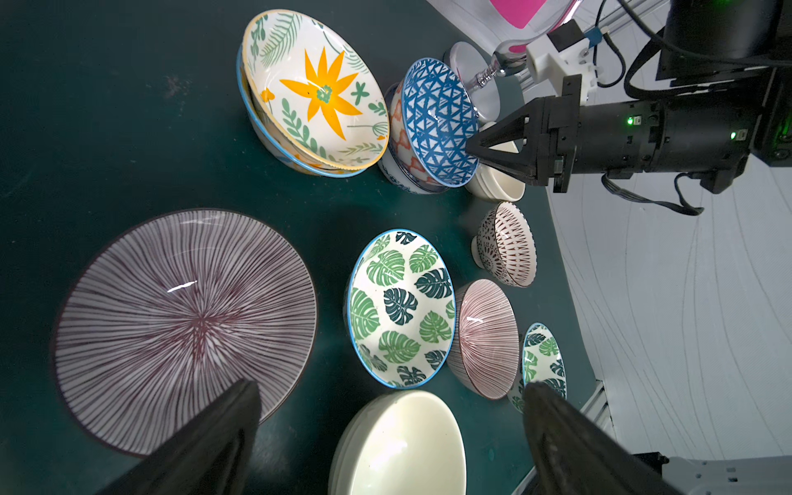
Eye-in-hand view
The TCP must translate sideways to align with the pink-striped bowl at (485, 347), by 11 centimetres to the right.
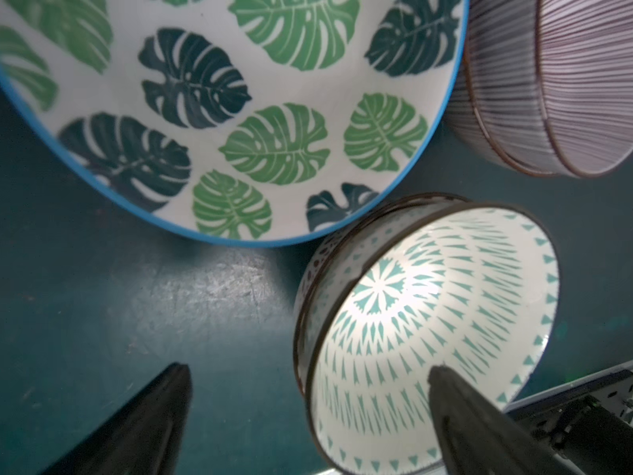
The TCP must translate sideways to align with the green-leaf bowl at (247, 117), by 3 centimetres to the left.
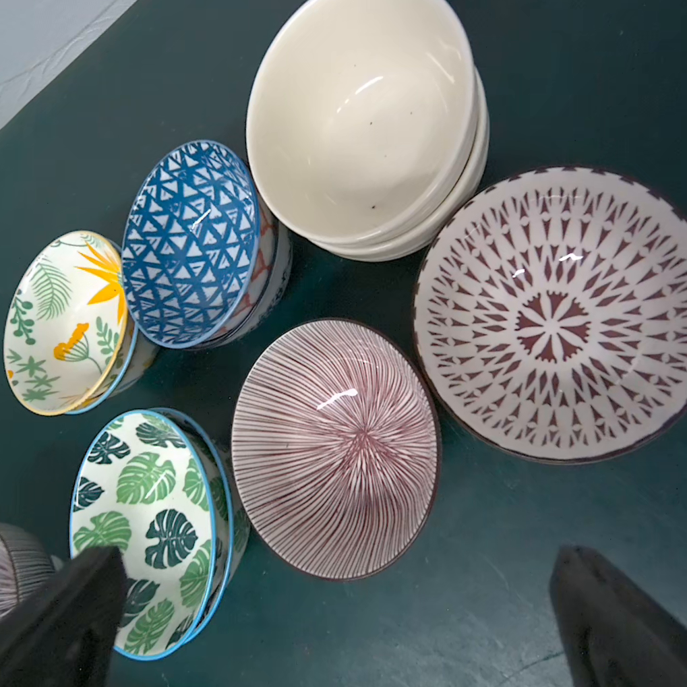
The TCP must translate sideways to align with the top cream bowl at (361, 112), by 2 centimetres to the right.
